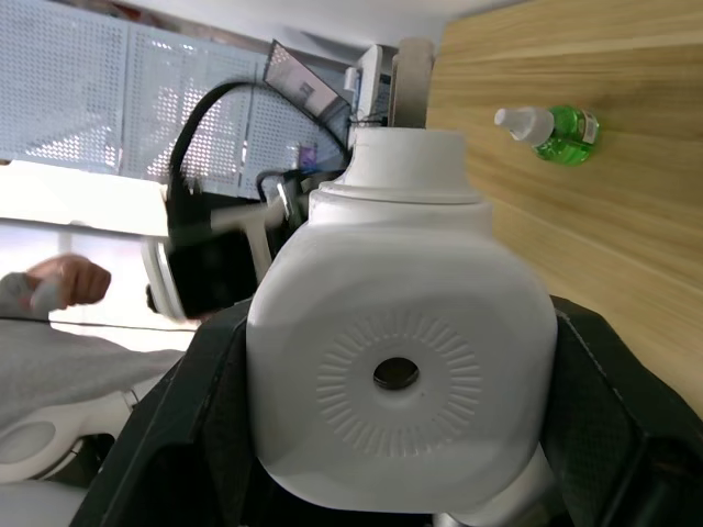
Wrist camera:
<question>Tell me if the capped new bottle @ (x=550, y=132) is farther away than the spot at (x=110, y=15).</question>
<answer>nope</answer>
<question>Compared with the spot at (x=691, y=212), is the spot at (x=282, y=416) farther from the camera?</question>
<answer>nope</answer>
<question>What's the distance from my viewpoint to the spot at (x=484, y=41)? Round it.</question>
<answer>49 cm</answer>
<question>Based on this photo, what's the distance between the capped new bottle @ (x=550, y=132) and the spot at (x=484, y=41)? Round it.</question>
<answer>23 cm</answer>
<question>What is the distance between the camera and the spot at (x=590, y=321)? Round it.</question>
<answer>7 cm</answer>
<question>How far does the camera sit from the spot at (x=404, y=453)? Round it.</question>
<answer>8 cm</answer>
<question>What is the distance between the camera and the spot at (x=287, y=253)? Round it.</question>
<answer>8 cm</answer>
